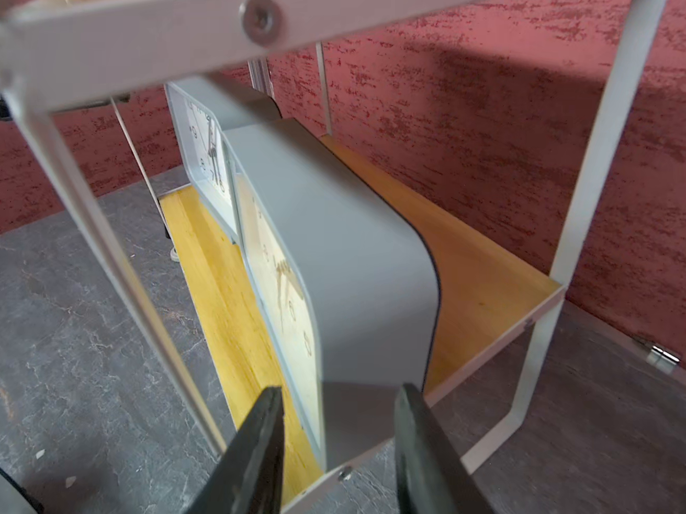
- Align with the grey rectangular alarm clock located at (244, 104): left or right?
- left
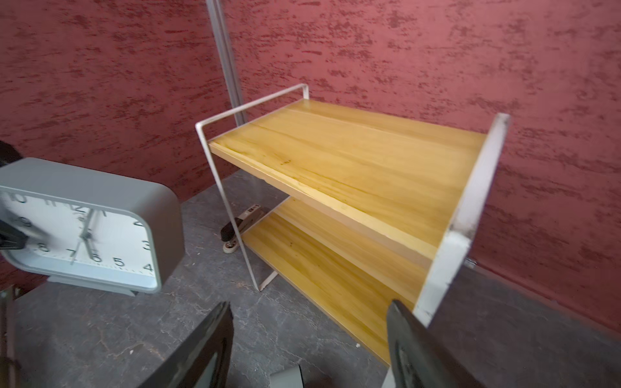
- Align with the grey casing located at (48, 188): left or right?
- left
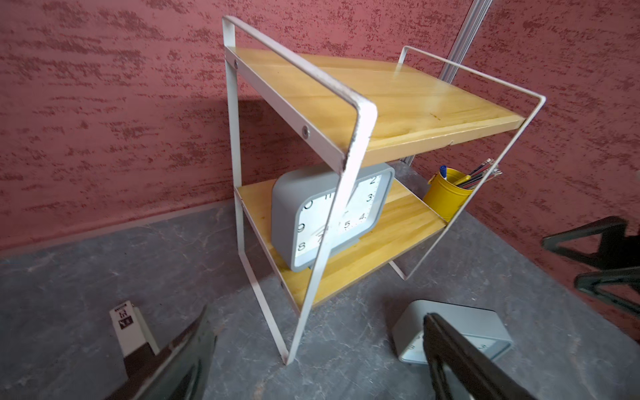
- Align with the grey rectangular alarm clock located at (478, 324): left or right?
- right
